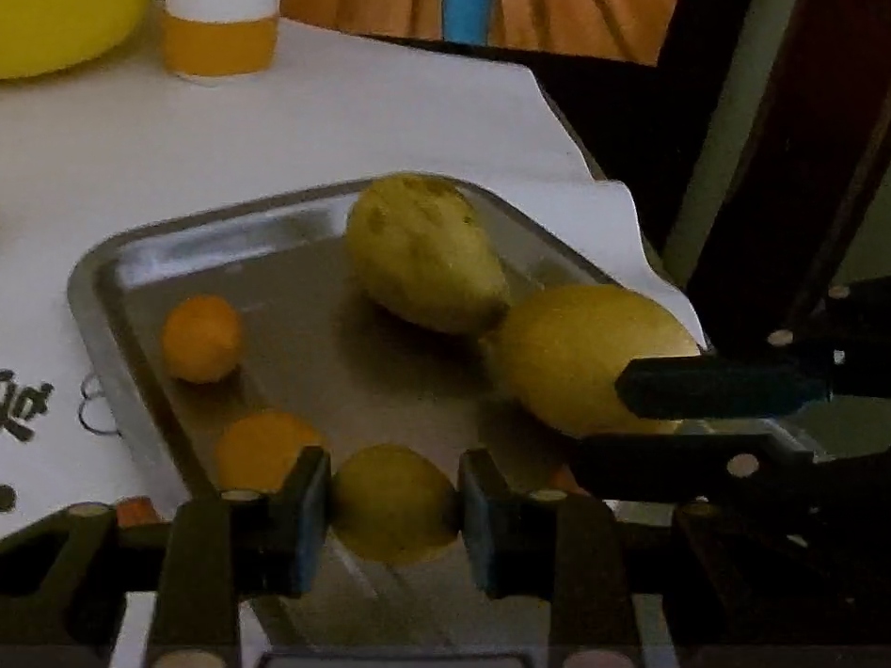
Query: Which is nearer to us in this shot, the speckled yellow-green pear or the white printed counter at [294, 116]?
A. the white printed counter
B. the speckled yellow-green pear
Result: B
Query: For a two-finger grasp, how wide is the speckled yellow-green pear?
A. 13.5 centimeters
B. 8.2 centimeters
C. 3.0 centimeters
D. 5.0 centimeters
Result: D
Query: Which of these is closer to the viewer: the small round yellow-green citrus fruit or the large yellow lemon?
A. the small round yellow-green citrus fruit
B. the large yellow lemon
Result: A
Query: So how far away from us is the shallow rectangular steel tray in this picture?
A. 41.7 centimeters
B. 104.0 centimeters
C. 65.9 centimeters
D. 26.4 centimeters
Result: D
